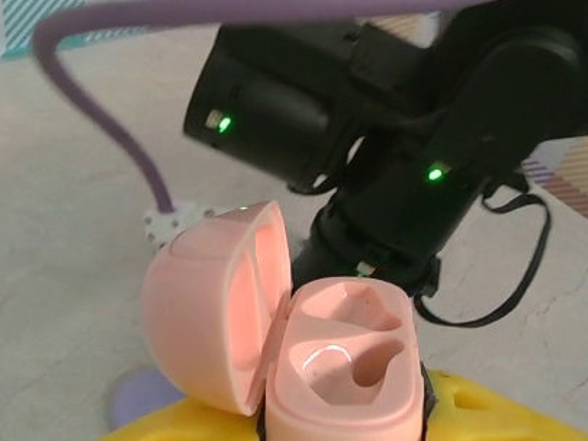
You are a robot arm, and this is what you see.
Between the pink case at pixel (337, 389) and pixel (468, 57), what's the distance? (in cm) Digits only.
13.8

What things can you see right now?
Open pink case, black robot arm, purple tube-like object, black cable, yellow parts.

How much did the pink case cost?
I can't tell its price from the photo.

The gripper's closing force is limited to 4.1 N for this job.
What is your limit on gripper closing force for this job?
My gripper closing force is limited to 4.1 N.

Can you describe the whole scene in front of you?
A pink case with a hinged lid stands open in the foreground, between yellow parts at the bottom of the view. Behind it is a black jointed robot arm with small green lights and a loose black cable, over a pale, marbled-looking surface. A purple tube-like object curves across the top and down the left side, and there are striped patches near the edges.

